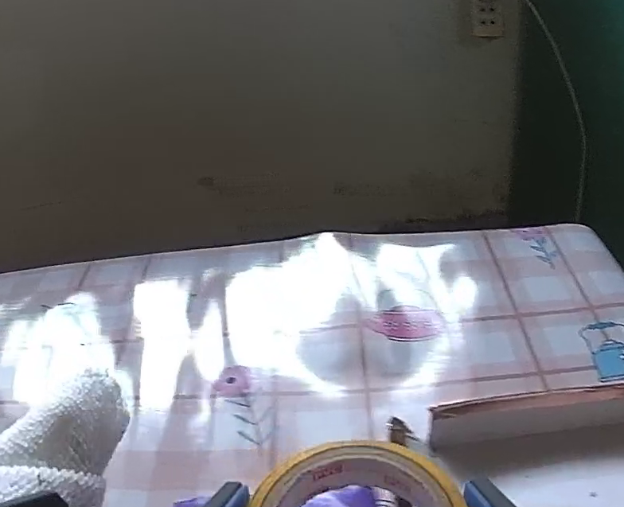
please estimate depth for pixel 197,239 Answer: Approximately 1139 mm.
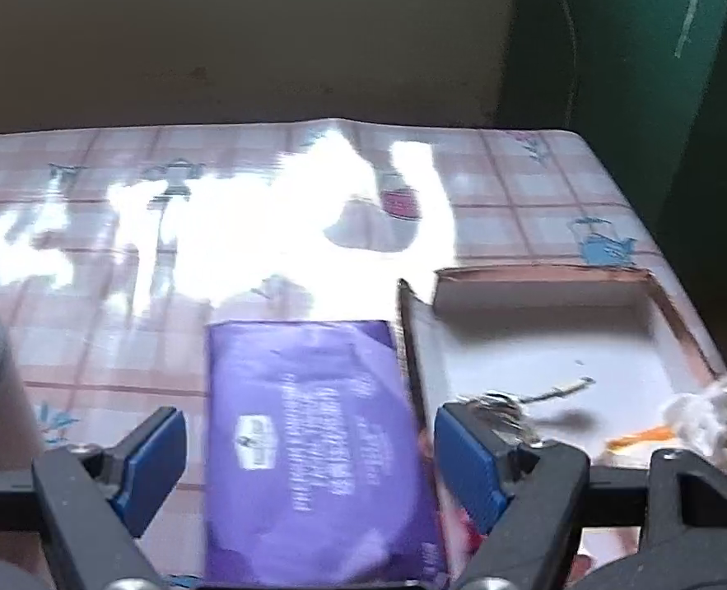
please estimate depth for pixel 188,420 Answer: Approximately 326 mm.
